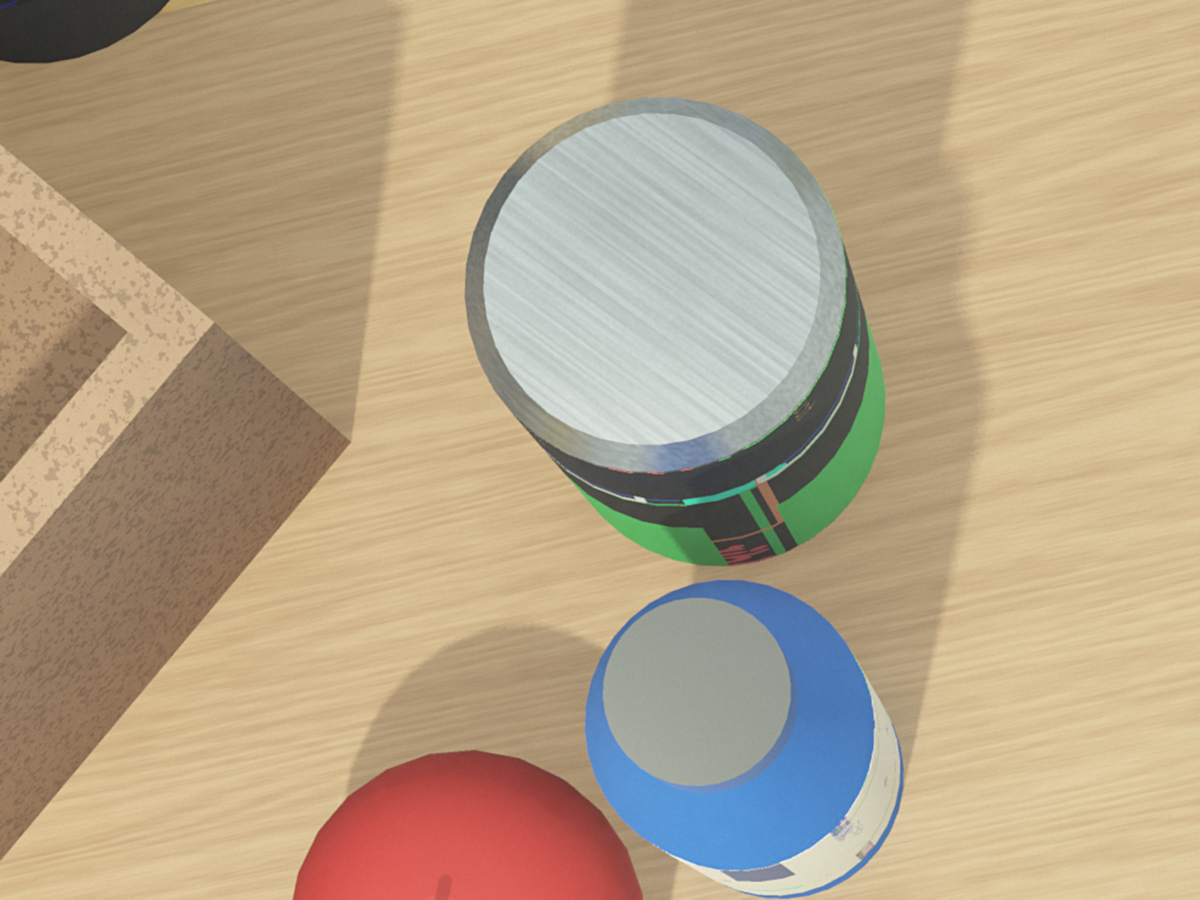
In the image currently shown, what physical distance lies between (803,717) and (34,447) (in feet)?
0.472

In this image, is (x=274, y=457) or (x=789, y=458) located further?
(x=274, y=457)

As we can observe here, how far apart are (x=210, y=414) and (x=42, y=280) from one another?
11.1cm

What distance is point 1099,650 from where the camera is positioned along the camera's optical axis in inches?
29.13

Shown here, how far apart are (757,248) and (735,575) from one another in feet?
0.423

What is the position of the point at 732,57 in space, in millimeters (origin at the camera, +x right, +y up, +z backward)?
(27, 81, -771)

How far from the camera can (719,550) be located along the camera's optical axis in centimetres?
72.7

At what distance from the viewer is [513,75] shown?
2.548 feet

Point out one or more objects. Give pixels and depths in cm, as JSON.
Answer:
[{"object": "can", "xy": [679, 328], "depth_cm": 63.7}]

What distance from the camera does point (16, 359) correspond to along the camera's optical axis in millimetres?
777

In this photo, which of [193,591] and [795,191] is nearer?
[795,191]

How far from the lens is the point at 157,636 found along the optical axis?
748 mm

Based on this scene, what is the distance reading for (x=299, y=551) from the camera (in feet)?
2.511

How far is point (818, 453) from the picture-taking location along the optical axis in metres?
0.682

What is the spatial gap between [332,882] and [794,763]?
0.118m

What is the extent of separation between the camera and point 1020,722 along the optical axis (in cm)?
74.0

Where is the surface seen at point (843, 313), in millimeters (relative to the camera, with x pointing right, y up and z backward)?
(42, 23, -639)

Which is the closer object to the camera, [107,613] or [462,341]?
[107,613]
